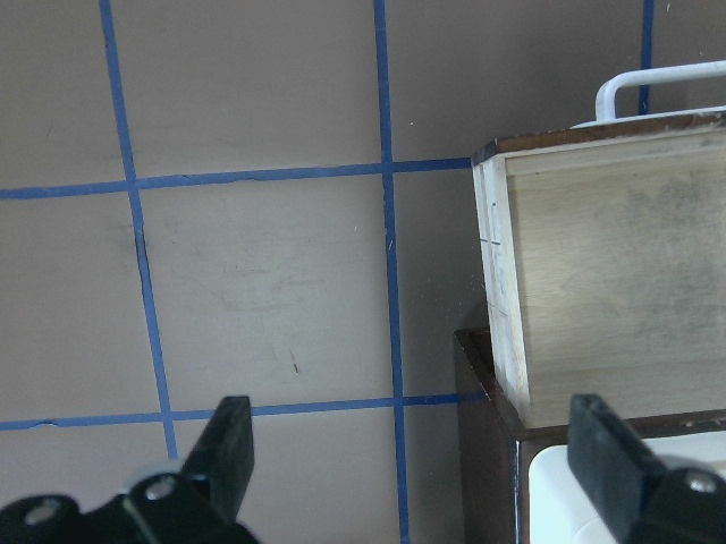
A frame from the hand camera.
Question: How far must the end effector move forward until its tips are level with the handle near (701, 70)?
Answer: 8.9 inches

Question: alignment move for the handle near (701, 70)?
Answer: right: 8.0 inches and up: 5.1 inches

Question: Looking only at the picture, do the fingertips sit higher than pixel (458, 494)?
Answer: yes

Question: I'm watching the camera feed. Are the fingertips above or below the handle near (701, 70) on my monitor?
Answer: below

